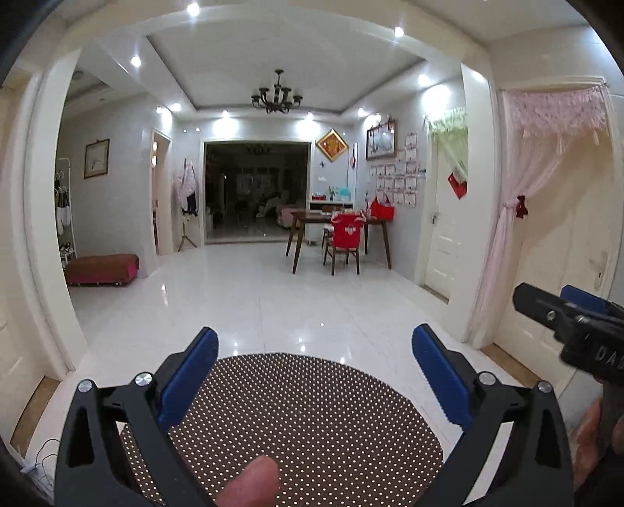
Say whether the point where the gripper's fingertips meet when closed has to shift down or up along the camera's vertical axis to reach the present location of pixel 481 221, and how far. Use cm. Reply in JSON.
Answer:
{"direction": "up", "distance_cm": 32.7}

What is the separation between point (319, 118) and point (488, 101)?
3.65 meters

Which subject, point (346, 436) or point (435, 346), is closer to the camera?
point (435, 346)

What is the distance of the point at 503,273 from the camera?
4.492ft

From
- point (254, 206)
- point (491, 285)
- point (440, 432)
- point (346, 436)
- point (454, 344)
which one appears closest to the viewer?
point (346, 436)

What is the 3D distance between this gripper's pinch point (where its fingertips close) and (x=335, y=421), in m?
0.35

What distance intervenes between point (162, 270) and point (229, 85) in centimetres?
291.1

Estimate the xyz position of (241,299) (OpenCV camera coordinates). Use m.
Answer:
(-0.735, 0.390, 2.368)

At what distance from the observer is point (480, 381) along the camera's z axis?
6.3 centimetres

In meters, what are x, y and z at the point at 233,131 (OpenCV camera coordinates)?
(-1.531, -2.484, 3.942)

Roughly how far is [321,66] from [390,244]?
2694 millimetres

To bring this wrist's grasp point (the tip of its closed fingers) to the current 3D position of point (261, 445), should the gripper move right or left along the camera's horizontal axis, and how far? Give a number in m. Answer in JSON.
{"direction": "left", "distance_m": 0.086}

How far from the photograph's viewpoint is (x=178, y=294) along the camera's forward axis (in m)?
2.31

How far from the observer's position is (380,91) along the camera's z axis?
263.3cm

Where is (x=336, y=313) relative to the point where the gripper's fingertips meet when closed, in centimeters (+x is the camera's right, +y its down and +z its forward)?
(20.9, 45.2, 205.6)

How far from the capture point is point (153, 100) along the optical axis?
228.0cm

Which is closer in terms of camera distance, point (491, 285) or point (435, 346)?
point (435, 346)

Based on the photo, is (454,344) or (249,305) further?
(249,305)

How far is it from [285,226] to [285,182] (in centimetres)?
104.8

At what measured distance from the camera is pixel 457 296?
5.690 ft

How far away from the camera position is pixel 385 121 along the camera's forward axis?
3249mm

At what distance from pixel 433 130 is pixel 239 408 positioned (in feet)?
9.87

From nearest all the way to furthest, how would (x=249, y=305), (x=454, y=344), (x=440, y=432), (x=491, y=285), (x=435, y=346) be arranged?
(x=435, y=346), (x=440, y=432), (x=491, y=285), (x=454, y=344), (x=249, y=305)

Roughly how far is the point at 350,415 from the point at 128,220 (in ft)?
11.11

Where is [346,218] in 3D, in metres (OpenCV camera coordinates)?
(0.411, -0.529, 2.945)

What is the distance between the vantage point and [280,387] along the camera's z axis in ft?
1.46

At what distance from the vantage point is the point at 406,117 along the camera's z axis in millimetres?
2734
